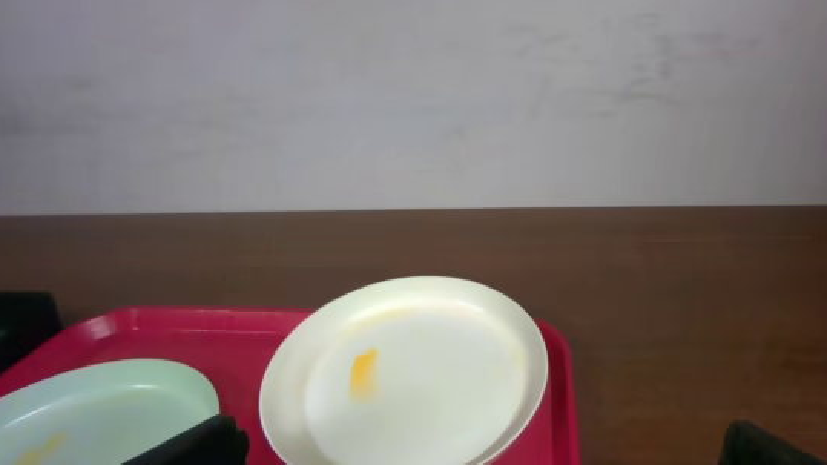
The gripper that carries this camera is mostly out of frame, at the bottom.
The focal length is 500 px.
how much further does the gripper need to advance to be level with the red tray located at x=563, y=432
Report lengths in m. Something like 0.152 m.
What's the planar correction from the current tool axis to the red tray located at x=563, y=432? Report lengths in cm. The gripper should go 4.9 cm right and 14.1 cm down.
